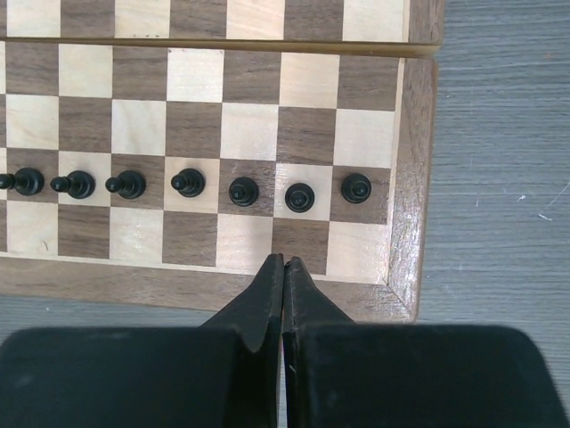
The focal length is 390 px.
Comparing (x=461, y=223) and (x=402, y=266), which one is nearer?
(x=402, y=266)

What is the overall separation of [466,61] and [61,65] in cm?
22.8

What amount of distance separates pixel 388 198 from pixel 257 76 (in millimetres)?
95

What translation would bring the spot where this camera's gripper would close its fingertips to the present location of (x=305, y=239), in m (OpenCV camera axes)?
(0.012, -0.006, 0.060)

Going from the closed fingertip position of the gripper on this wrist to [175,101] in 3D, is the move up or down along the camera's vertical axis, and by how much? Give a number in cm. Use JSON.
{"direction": "up", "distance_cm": 8.1}

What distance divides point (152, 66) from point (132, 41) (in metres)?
0.019

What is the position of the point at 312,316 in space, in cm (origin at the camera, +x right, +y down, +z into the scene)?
(0.6, 2.3, 8.6)

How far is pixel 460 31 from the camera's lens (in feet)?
0.725

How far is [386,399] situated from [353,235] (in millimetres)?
180

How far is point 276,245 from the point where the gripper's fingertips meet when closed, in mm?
62

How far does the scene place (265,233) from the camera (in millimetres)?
211

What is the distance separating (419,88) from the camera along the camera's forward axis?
200 mm

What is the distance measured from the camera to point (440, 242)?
22.9 cm

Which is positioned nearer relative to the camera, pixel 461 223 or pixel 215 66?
pixel 215 66

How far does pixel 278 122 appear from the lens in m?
0.206

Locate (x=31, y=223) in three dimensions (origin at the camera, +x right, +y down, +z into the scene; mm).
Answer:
(-144, 5, 219)

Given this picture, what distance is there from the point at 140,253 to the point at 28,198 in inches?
2.82

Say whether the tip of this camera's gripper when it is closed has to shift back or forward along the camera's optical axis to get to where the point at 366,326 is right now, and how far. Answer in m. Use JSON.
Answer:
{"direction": "back", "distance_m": 0.115}

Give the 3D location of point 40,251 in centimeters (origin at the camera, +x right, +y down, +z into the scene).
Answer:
(-14.0, 2.2, 22.0)

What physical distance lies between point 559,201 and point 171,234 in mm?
226

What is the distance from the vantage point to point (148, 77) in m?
0.209

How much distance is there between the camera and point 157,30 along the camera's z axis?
0.207 metres

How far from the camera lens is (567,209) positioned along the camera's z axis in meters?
0.223

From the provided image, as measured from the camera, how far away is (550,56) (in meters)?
0.218
